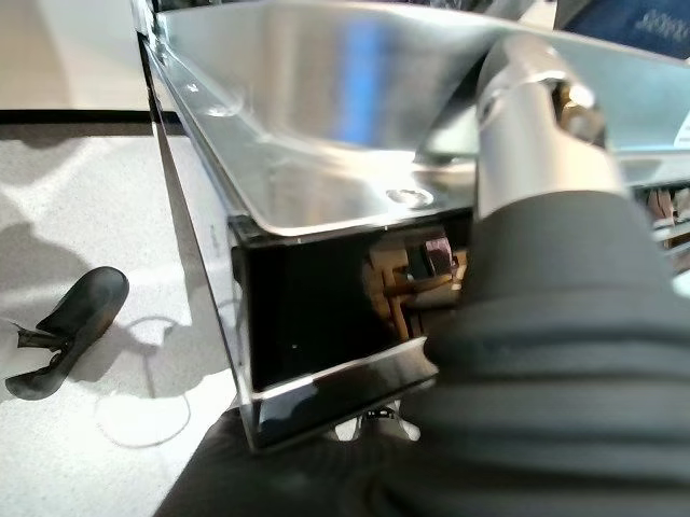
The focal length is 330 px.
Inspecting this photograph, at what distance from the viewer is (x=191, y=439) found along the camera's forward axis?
456mm

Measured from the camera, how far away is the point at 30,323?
1.332ft

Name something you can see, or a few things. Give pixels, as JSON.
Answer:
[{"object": "lowered door", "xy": [323, 140]}]

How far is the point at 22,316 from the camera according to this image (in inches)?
15.93

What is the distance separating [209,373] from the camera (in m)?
0.479
